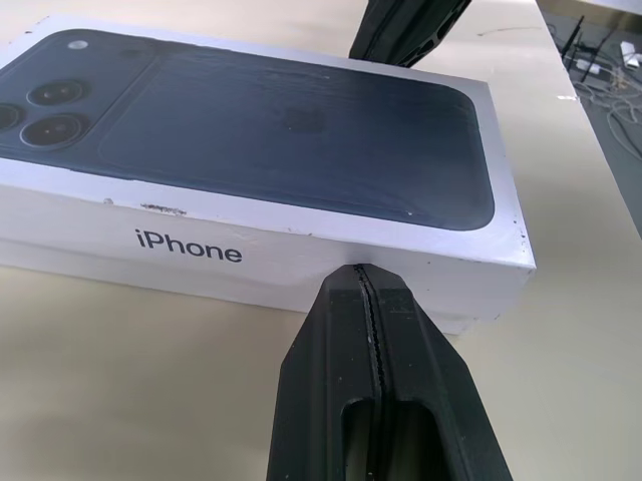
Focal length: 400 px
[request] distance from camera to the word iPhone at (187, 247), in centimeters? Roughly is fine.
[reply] 10 cm.
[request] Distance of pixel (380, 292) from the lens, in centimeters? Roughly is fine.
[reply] 8 cm.
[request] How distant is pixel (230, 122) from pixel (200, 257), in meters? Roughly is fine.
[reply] 0.04 m.
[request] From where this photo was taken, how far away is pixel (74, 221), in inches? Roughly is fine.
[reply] 4 in.
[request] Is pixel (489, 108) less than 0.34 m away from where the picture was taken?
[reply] Yep.
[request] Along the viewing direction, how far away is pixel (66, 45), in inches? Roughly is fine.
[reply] 5 in.
